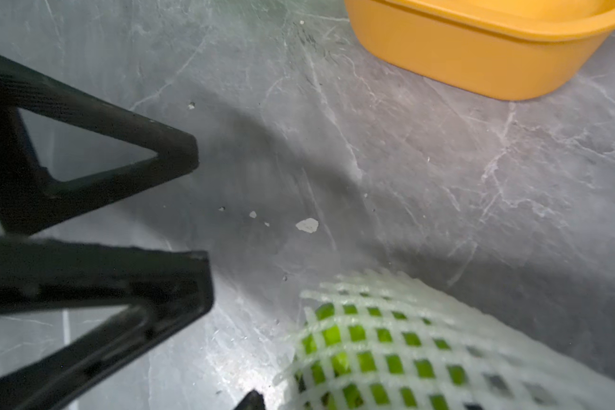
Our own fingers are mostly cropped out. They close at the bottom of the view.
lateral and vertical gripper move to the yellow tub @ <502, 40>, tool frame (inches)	2.5 to the right, 3.7 up
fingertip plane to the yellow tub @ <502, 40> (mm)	95
